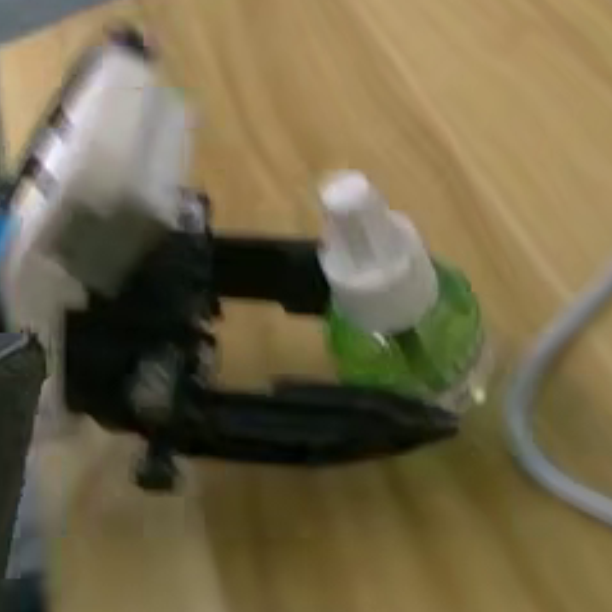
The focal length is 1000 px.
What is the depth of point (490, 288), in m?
0.355
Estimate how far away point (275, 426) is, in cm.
29.3
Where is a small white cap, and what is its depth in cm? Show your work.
Location: (372, 252)
Opposite edges: (326, 271), (415, 231)
Apparent size = sqrt((415 - 326)^2 + (271 - 231)^2) = 98 px
True size ≈ 3.0 cm
Distance = focal length * true size / apparent size = 1000 * 3.0 / 98 = 30.6 cm
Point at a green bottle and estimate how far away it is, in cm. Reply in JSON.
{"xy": [405, 321], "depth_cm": 31.4}
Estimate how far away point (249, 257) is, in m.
0.324
